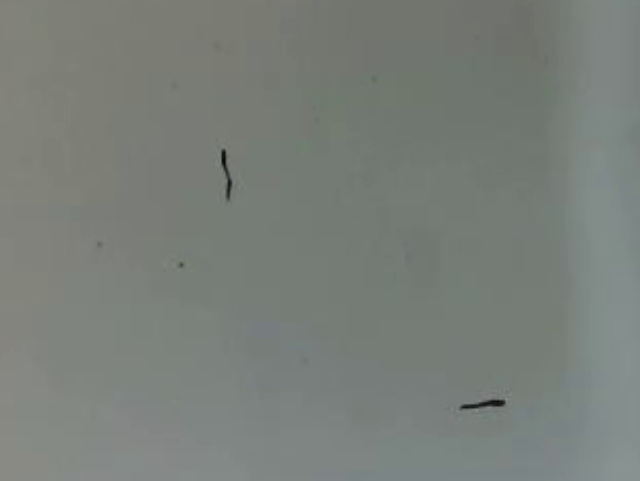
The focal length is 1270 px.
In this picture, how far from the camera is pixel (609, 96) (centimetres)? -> Approximately 37.6 centimetres
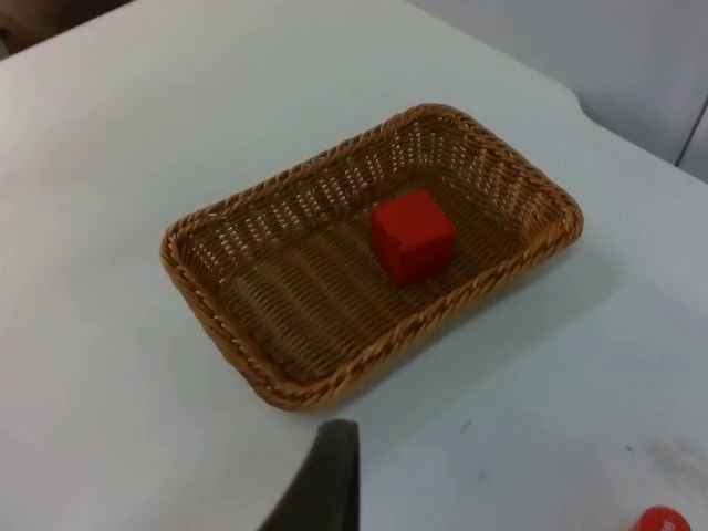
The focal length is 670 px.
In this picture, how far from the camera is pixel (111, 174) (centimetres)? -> Approximately 64.3 centimetres
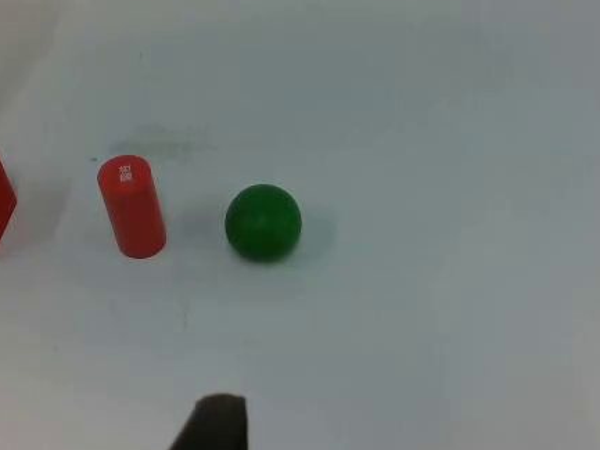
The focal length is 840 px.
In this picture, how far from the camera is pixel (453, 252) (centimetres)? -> Approximately 48.7 centimetres
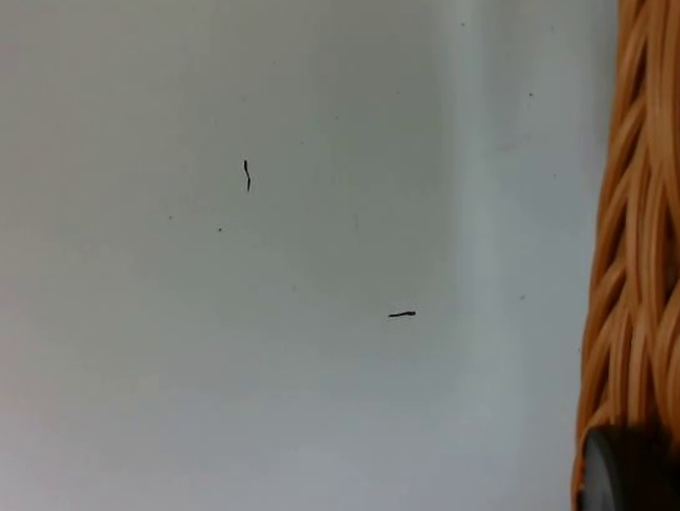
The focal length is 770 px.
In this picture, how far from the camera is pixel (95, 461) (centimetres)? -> Approximately 33.6 centimetres
